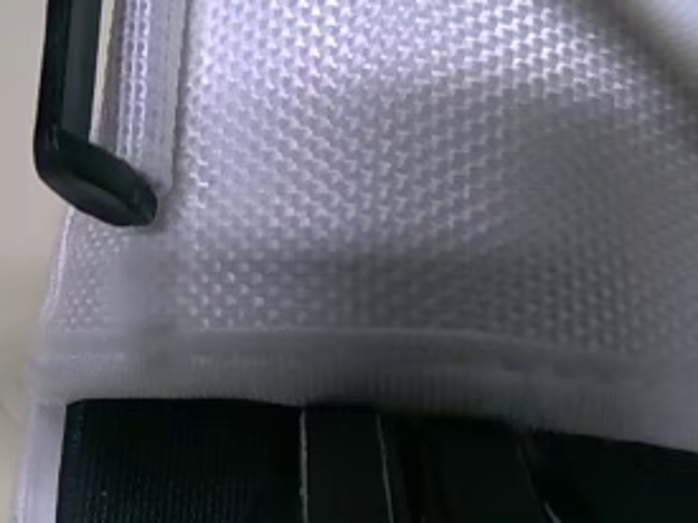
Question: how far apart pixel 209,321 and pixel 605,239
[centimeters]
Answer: about 3.3 cm

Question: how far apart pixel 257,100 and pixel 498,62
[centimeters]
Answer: about 2.0 cm

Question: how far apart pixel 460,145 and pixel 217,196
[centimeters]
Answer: about 2.1 cm

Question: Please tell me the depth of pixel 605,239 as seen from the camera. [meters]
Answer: about 0.082 m

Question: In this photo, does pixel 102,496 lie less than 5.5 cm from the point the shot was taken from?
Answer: no

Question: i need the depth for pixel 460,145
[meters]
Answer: about 0.082 m

